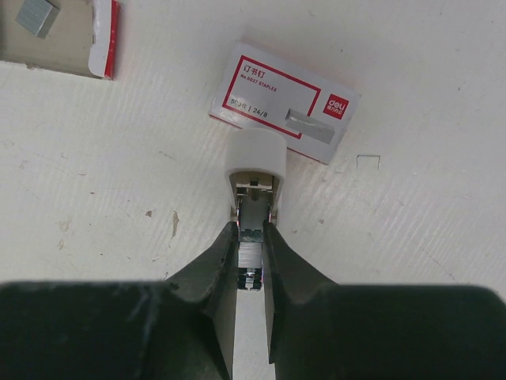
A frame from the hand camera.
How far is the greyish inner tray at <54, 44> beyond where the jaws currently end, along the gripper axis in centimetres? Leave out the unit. 8.3
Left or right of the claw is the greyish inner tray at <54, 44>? left
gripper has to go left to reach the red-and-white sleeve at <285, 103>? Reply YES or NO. NO.
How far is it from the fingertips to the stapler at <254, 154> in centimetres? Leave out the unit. 5.4
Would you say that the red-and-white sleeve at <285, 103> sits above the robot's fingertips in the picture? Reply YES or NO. YES.
